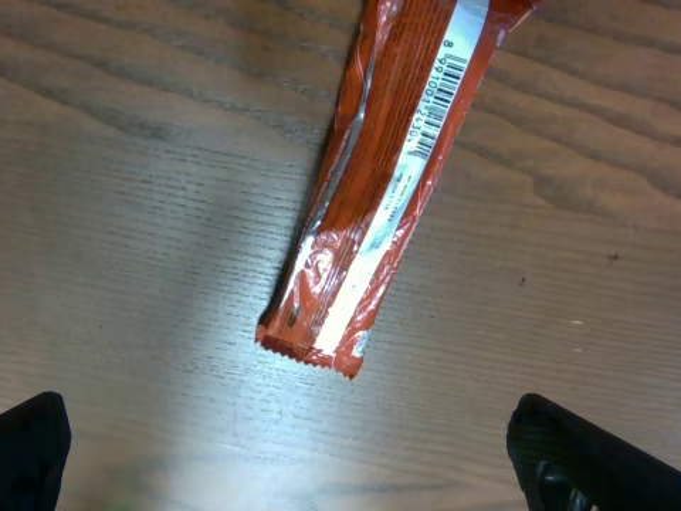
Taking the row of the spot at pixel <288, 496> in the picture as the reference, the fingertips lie above it.
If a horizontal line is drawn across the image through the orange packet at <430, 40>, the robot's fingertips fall below it.
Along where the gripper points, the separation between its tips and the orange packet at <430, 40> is 8 cm.
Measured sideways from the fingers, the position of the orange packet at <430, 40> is 4 cm to the right.
